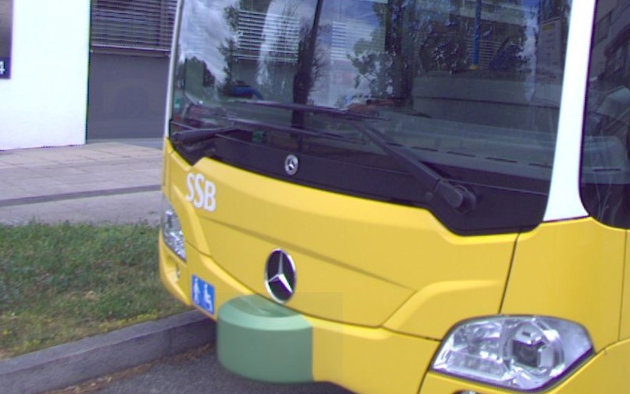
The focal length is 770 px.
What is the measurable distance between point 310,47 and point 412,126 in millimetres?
1909

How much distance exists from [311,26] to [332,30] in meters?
0.13

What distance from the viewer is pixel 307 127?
9.72 ft

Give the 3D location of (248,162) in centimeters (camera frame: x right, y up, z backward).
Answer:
(-28, 14, -329)

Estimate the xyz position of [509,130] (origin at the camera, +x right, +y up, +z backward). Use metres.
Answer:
(0.63, 0.20, -2.47)

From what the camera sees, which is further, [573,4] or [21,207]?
[21,207]

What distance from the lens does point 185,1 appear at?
3845 millimetres

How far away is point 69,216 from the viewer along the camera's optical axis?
6.70 meters

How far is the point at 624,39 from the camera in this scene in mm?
2187

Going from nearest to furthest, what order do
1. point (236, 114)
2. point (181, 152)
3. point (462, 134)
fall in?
point (462, 134), point (236, 114), point (181, 152)

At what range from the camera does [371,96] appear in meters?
3.35

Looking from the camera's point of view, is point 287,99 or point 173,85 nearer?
point 287,99

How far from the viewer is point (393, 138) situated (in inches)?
106

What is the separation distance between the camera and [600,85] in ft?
7.51

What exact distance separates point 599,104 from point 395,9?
2.82 meters

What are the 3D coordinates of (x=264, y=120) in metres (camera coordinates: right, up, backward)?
(-0.21, 0.31, -3.19)

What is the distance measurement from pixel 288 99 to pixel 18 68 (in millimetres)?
9113

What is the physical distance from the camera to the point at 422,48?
3.06 metres

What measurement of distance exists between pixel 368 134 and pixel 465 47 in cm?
48

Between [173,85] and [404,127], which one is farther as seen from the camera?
[173,85]

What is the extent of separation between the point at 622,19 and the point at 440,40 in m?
0.85

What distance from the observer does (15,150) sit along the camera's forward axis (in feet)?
35.8

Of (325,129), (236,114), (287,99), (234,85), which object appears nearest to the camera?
(325,129)
